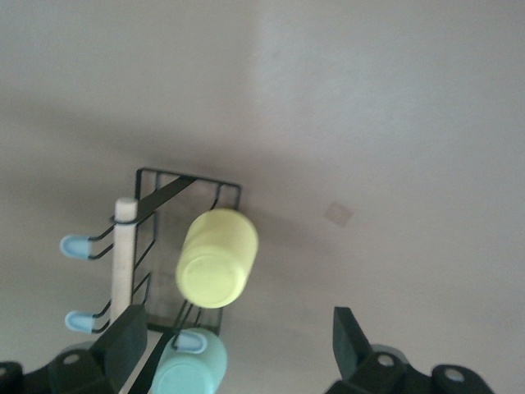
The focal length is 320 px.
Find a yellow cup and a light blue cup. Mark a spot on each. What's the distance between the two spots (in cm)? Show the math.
Yellow cup: pixel (221, 242), depth ≈ 27.3 cm
Light blue cup: pixel (190, 369), depth ≈ 28.0 cm
Gap in the image plane ≈ 11.8 cm
Depth gap = 28.0 - 27.3 = 0.7 cm
Total distance = √(gap in the image plane² + depth gap²) = √(11.8² + 0.7²) = 11.8 cm
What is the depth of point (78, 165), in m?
0.403
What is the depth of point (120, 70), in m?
0.370
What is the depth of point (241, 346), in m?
0.451
